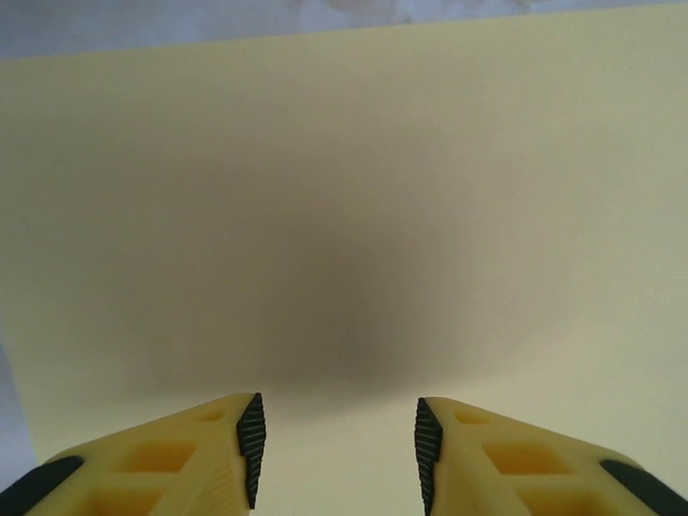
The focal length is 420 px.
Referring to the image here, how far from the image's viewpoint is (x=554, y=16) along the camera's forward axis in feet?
0.315

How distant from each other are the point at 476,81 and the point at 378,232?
0.042m

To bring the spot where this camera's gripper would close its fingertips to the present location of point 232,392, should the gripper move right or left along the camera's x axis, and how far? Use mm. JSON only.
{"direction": "left", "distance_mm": 29}

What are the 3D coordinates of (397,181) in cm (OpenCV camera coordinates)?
(1.5, -2.0, 10.3)

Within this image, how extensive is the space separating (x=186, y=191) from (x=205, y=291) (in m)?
0.025

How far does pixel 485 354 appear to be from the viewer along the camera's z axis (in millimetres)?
115

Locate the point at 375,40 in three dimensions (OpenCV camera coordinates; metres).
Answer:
(0.009, -0.050, 0.096)

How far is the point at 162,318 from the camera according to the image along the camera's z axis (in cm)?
10.9

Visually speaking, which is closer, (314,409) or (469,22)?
(469,22)

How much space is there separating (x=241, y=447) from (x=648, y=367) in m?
0.113

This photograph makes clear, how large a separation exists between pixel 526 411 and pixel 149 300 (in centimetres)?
10.7

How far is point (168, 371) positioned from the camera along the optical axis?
0.112 m

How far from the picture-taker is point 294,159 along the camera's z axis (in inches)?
3.97

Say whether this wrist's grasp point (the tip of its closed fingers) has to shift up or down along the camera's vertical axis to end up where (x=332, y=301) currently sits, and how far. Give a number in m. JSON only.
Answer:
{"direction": "up", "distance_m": 0.024}

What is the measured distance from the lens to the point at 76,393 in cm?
11.2

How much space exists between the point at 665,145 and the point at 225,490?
0.125m

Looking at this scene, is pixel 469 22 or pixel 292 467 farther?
pixel 292 467

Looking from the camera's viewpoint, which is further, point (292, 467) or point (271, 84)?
point (292, 467)

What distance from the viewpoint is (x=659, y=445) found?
0.406 feet

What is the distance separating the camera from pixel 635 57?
0.099m

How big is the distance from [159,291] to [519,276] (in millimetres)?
93

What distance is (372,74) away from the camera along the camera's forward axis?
97 millimetres

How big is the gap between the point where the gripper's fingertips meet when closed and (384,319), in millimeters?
28

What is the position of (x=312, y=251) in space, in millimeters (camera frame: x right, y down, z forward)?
(-6, -3, 106)

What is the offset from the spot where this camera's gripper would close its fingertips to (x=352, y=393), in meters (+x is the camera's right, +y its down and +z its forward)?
(0.003, 0.002, 0.022)
